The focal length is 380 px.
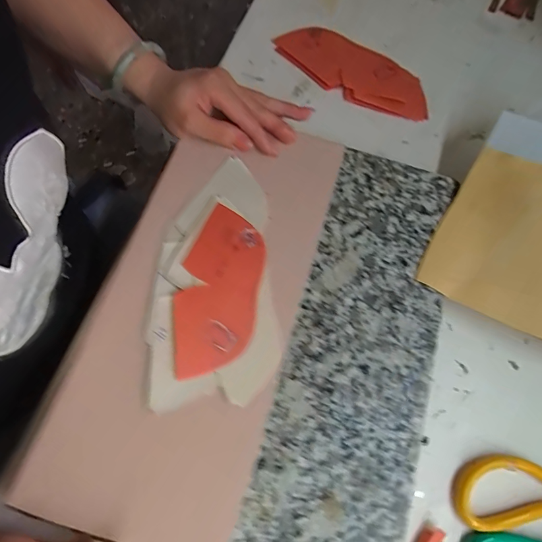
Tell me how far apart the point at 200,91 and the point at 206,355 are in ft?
0.777

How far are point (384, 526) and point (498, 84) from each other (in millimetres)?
799

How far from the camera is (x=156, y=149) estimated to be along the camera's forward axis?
1213 mm

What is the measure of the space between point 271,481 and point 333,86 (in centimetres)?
40.8

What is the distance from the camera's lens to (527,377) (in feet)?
1.147

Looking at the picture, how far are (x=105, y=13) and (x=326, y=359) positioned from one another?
389 millimetres

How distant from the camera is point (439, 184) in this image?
38.1 centimetres

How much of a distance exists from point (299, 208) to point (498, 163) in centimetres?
18.7

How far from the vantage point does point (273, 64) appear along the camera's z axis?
1.471ft

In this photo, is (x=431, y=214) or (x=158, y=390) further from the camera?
(x=431, y=214)

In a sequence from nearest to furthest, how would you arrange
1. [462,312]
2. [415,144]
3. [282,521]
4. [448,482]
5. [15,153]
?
[15,153] → [282,521] → [448,482] → [462,312] → [415,144]

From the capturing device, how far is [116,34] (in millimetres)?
373

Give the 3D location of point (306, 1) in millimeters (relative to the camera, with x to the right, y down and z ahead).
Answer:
(44, -337, 478)

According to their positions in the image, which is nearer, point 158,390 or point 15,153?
point 15,153

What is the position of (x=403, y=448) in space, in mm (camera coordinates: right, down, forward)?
(103, 138, 298)

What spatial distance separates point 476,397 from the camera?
0.341 metres

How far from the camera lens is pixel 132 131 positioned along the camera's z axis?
3.997 ft

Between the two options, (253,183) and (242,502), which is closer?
(242,502)

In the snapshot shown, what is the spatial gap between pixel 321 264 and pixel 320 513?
0.639 feet

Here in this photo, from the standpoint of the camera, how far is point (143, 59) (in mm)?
387

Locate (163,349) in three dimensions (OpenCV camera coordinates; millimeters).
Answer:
(-86, 62, 306)

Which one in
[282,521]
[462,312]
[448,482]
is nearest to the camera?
[282,521]

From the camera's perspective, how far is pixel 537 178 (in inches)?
13.63
